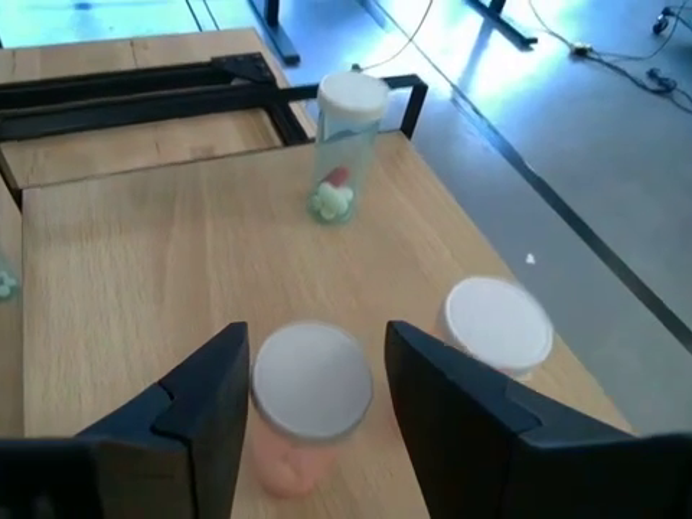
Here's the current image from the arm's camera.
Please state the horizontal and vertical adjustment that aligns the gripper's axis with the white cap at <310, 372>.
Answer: Left 0.4 centimetres, down 0.2 centimetres.
